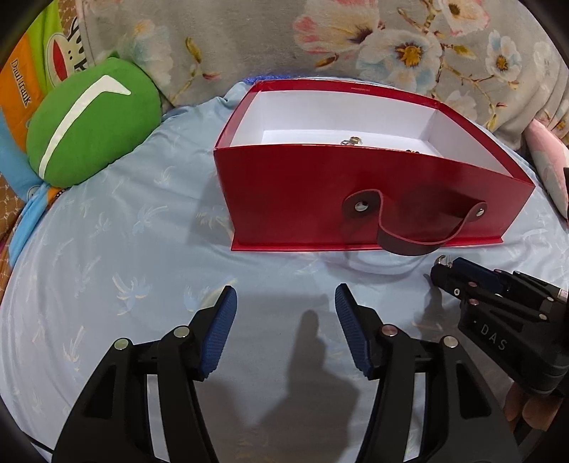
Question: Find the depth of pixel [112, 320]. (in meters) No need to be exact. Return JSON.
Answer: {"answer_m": 0.13}

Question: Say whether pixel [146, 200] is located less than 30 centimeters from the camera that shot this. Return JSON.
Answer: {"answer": true}

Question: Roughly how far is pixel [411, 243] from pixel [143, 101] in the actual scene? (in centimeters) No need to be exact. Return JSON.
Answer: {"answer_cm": 54}

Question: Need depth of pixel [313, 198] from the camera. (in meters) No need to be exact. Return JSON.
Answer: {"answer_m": 0.14}

